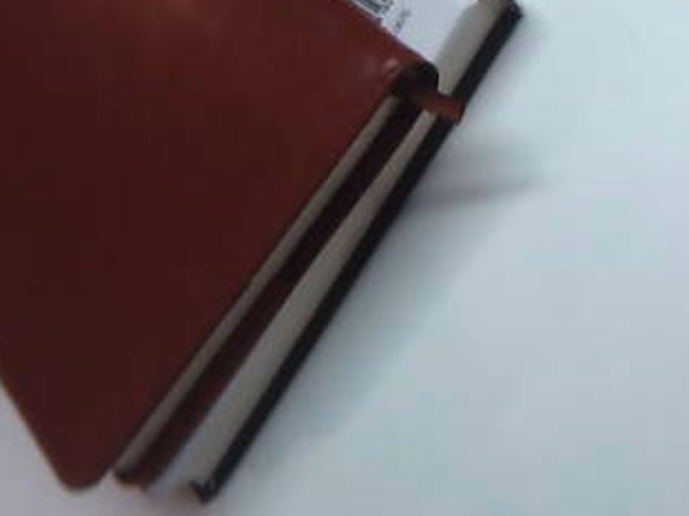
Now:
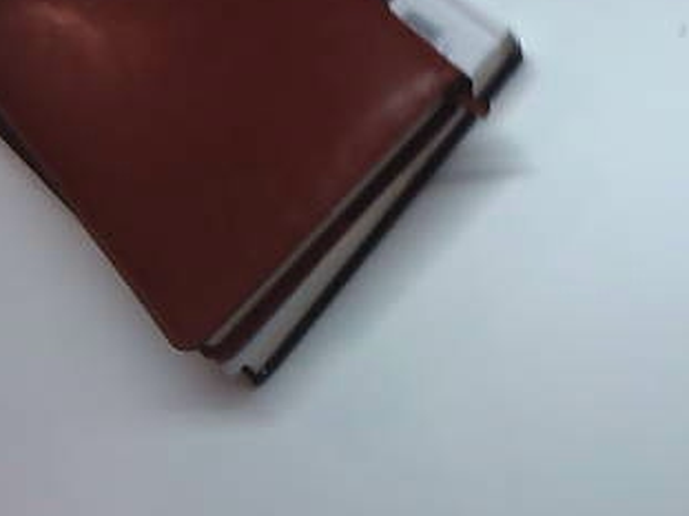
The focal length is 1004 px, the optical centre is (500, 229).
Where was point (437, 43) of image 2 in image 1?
[383, 16]
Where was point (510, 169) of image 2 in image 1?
[520, 180]
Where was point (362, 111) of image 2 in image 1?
[282, 132]
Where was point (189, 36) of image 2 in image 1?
[62, 38]
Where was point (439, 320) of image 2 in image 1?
[435, 411]
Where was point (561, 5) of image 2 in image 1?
out of view
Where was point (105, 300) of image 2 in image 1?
hidden
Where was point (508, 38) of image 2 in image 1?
out of view
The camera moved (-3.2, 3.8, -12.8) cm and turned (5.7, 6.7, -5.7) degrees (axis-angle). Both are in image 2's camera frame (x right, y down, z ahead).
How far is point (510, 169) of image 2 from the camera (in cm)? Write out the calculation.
Match in image 1: (520, 180)
Lens distortion: small
Corrected for the turn = (520, 180) rotated by (-5.7, -6.7, 5.7) degrees = (402, 276)
Shift in x = 402 - 510 = -108 px
Pixels from centre = 402 - 500 = -98 px
Depth = (focal length * move right - pixels from centre * move ahead) / shift = (1004 * (-3.2) - (-98) * (-12.8)) / (-108) = (-3212.8 - 1254.4) / (-108) = -4467.2 / (-108) = 41.4 cm
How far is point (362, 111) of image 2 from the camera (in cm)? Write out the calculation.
Match in image 1: (282, 132)
Lens distortion: small
Corrected for the turn = (282, 132) rotated by (-5.7, -6.7, 5.7) degrees = (163, 203)
Shift in x = 163 - 362 = -199 px
Pixels from centre = 163 - 500 = -337 px
Depth = (focal length * move right - pixels from centre * move ahead) / shift = (1004 * (-3.2) - (-337) * (-12.8)) / (-199) = (-3212.8 - 4313.6) / (-199) = -7526.4 / (-199) = 37.8 cm
